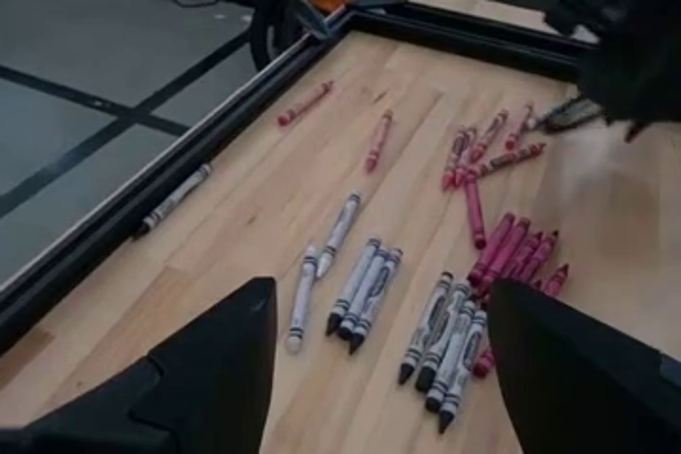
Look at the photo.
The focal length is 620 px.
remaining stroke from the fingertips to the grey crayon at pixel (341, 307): 23.1 cm
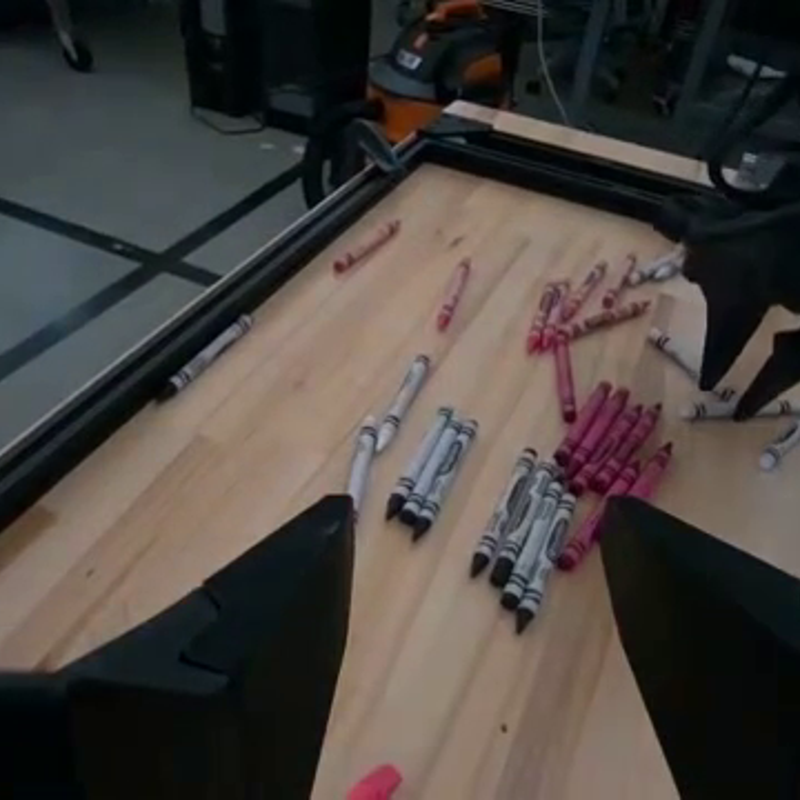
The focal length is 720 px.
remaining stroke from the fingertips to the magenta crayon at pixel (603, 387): 32.8 cm
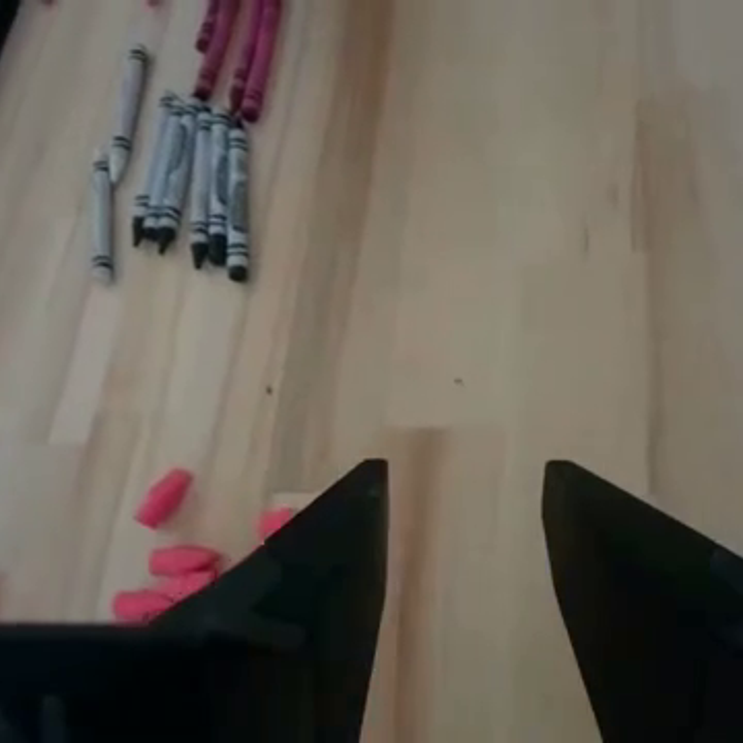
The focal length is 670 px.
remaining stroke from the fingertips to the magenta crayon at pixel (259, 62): 27.1 cm
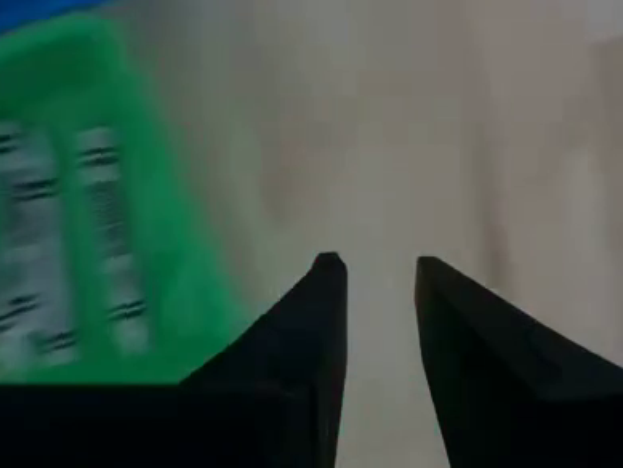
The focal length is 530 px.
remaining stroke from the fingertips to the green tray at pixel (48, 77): 6.6 cm
